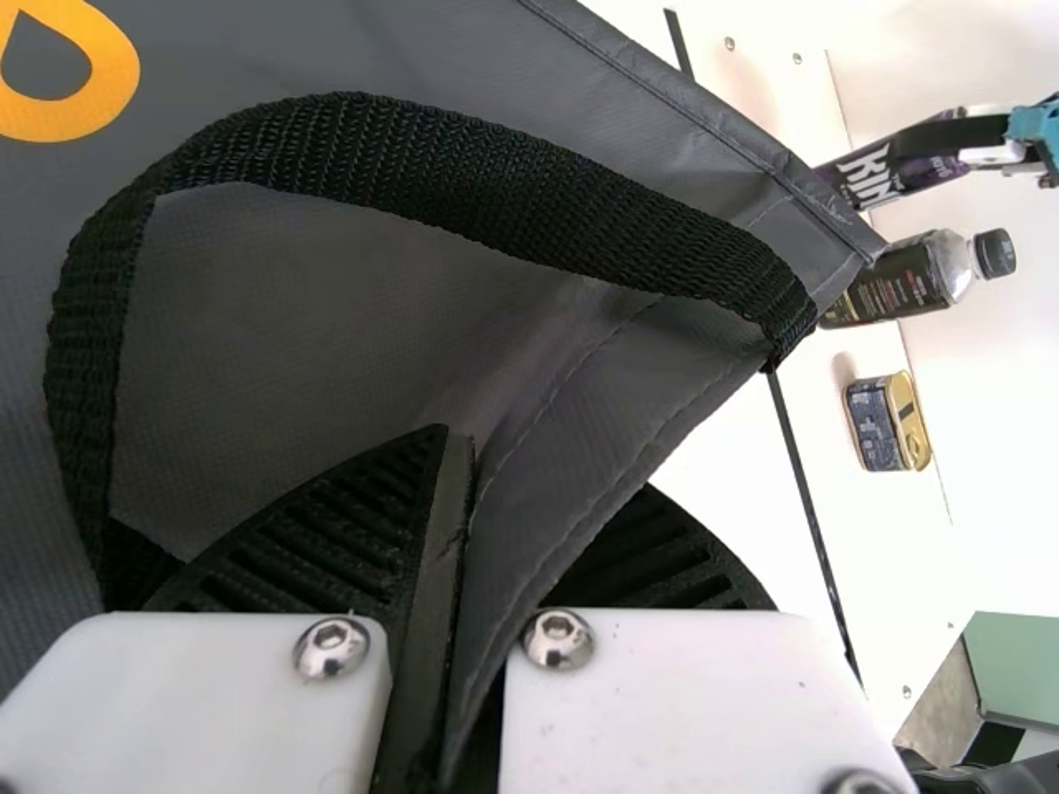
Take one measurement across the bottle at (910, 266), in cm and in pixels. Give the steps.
Actual span ≈ 6.7 cm
Edge pixels: (902, 240), (924, 311)
Apparent span = √((924 − 902)² + (311 − 240)²) = 74 px
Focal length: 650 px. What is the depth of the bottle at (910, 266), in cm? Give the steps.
Depth = focal length × actual span ÷ apparent span = 650 × 6.7 ÷ 74 = 58.9 cm
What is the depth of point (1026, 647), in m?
2.04
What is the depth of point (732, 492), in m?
0.52
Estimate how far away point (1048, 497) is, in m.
0.72
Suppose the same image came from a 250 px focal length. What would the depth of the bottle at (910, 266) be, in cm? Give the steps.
Depth = focal length × actual span ÷ apparent span = 250 × 6.7 ÷ 74 = 22.6 cm
